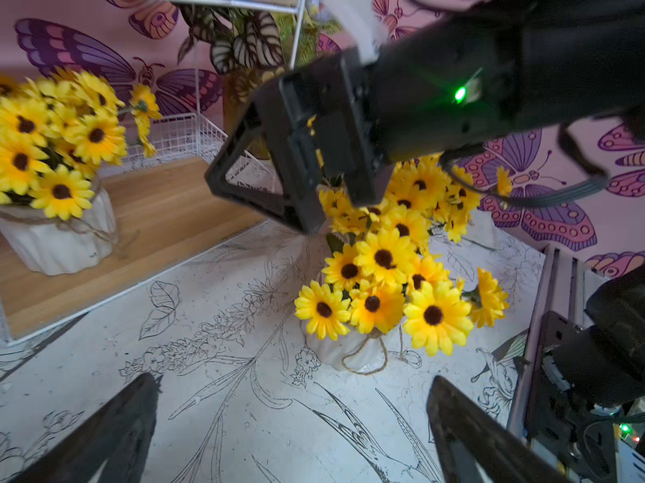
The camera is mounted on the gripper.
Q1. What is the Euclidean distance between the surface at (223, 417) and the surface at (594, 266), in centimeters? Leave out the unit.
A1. 66.6

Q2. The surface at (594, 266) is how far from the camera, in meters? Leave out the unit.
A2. 0.550

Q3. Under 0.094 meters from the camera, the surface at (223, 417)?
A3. No.

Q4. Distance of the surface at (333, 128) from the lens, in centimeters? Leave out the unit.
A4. 12.1

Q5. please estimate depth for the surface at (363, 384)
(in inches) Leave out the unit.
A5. 11.1

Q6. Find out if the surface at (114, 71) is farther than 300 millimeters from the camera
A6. Yes.

